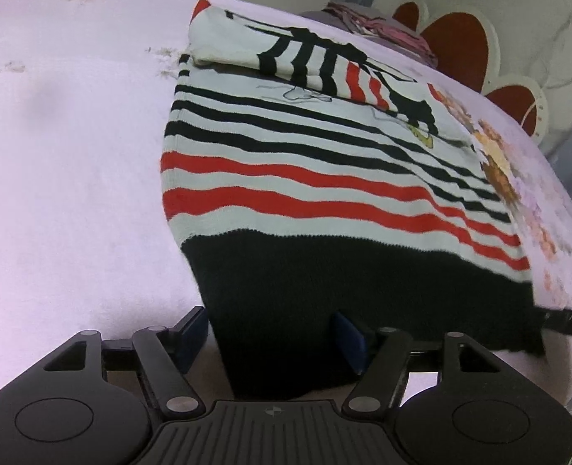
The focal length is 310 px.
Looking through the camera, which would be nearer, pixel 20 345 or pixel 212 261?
pixel 20 345

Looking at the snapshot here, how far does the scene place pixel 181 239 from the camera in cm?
16.7

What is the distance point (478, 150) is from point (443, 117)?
0.360ft

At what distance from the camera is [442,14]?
1.28 metres

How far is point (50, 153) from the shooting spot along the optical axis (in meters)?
0.17

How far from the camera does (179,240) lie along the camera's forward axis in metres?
0.17

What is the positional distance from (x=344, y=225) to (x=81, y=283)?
170 mm

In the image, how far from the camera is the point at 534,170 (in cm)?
61.7

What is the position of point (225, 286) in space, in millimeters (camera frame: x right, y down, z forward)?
(-32, 28, 159)

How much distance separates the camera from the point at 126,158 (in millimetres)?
188

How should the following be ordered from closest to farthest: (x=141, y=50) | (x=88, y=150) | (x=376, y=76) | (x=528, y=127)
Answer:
(x=88, y=150) < (x=141, y=50) < (x=376, y=76) < (x=528, y=127)

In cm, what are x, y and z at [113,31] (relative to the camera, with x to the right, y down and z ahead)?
(-22.1, -26.6, 29.6)

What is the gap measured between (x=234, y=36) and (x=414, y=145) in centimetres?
27.2

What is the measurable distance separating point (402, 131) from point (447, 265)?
0.660 feet

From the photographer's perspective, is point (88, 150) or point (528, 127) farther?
point (528, 127)

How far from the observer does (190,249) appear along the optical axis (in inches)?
6.46

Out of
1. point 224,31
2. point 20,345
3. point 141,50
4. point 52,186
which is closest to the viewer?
point 20,345

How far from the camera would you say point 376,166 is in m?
0.28

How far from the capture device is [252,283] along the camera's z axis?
0.17 m

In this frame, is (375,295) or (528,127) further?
(528,127)

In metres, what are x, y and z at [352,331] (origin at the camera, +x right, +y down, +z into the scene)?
(0.027, 0.040, 0.119)

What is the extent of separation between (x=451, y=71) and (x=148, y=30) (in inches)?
60.72

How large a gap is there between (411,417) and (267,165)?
0.657 feet
